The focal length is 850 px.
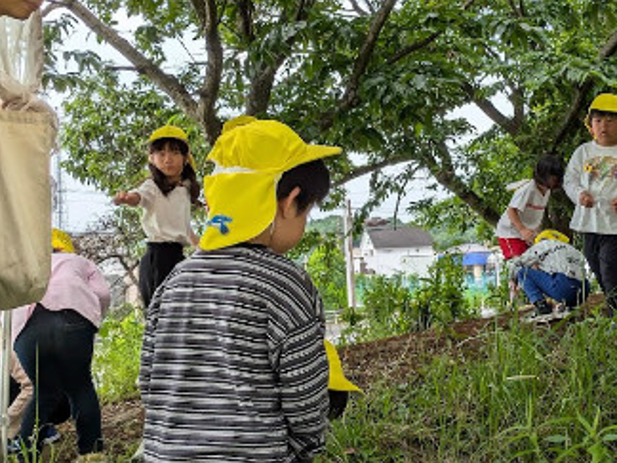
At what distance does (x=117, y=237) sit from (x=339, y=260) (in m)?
5.06

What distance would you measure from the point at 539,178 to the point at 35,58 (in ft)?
13.0

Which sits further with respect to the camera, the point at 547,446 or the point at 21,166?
the point at 547,446

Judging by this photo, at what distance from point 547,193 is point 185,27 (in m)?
3.04

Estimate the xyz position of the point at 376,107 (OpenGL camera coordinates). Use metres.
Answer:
(0.40, 0.72, -4.93)

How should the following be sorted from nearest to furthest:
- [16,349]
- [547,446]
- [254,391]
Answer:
[254,391] → [547,446] → [16,349]

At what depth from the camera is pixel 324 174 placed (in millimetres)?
2220

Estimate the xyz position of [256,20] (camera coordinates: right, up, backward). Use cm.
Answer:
(-36, 149, -603)

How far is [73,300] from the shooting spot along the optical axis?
12.2ft

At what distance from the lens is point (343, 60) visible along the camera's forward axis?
16.8 feet

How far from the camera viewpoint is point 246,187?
208 centimetres

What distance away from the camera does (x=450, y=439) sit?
135 inches

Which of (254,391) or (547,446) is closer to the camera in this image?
(254,391)

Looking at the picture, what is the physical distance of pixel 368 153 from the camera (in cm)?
560

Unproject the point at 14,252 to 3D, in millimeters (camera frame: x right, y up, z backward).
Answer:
(-742, -51, -2274)

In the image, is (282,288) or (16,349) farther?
(16,349)

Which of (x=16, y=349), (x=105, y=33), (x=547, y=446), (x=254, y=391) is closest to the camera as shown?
(x=254, y=391)

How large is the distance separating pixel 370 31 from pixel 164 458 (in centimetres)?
353

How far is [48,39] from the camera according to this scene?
655 centimetres

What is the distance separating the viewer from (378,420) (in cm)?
386

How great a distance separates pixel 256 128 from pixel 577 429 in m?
1.96

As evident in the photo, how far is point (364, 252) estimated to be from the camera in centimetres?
3545

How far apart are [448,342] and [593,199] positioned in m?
1.26
